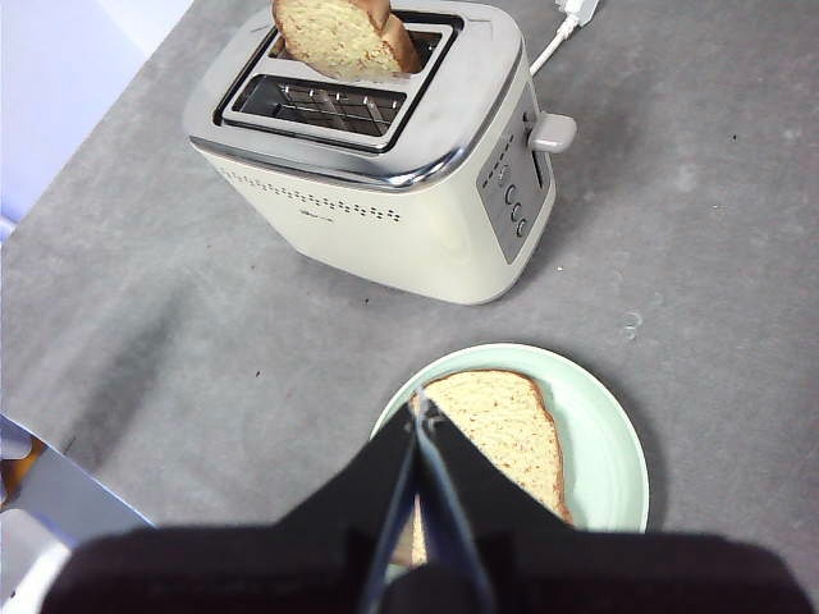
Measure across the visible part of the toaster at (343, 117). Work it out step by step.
Actual size ≈ 28.8 cm
Opposite edges: (205, 75), (555, 181)
Size in the image = √((555 − 205)² + (181 − 75)²) = 366 px
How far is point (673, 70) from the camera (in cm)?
53.2
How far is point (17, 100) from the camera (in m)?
1.252
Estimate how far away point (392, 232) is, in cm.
39.4
